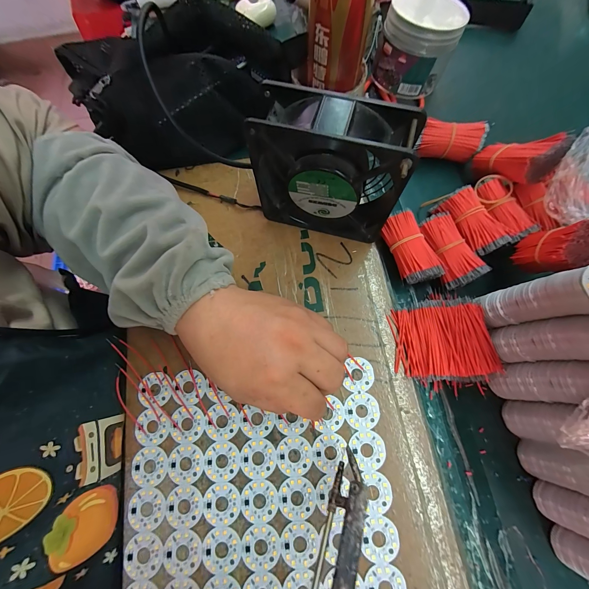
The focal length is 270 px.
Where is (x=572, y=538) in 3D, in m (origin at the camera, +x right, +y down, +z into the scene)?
(0.204, 0.179, 0.196)

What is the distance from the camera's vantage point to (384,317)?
0.26 metres

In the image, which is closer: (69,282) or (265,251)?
(265,251)

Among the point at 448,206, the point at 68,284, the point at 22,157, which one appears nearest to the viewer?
the point at 22,157

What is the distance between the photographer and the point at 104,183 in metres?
0.21

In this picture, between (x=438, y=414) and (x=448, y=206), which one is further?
(x=448, y=206)

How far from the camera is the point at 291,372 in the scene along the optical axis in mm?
171

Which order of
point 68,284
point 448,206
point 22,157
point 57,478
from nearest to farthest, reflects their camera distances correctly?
1. point 57,478
2. point 22,157
3. point 448,206
4. point 68,284

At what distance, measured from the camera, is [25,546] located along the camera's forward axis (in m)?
0.17

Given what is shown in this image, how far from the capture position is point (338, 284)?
0.883ft

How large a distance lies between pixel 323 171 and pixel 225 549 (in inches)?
11.89

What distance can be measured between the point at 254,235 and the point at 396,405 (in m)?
0.22

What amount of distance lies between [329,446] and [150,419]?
159 mm

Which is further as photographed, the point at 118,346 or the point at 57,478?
the point at 118,346

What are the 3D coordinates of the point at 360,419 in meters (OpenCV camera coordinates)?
(0.058, 0.109, 0.232)

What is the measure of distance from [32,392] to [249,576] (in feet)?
0.69

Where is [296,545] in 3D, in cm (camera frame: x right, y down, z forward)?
(0.1, 19.6, 20.8)

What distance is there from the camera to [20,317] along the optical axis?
205mm

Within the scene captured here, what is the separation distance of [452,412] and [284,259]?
210 millimetres

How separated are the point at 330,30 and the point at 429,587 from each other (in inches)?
18.12

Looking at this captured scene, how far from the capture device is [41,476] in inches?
6.61

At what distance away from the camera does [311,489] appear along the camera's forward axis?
218mm

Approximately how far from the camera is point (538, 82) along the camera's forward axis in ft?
1.10
